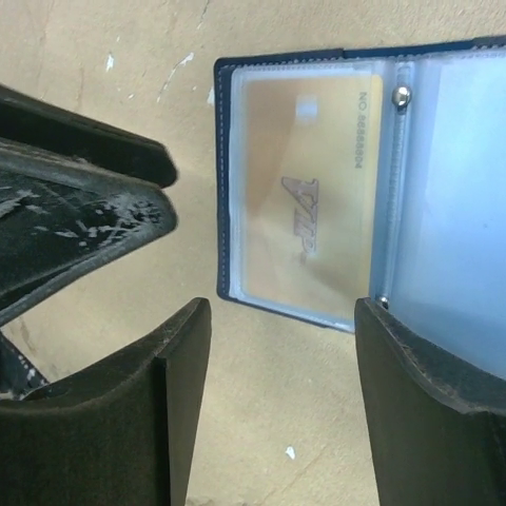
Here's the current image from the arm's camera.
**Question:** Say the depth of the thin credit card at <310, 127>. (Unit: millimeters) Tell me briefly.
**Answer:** Along the camera's viewing axis, the thin credit card at <310, 127> is 164mm out.

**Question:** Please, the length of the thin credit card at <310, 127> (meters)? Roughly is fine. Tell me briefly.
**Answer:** Measured end to end, the thin credit card at <310, 127> is approximately 0.09m.

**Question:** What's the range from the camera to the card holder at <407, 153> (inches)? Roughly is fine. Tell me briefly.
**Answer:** The distance between the lens and the card holder at <407, 153> is 6in.

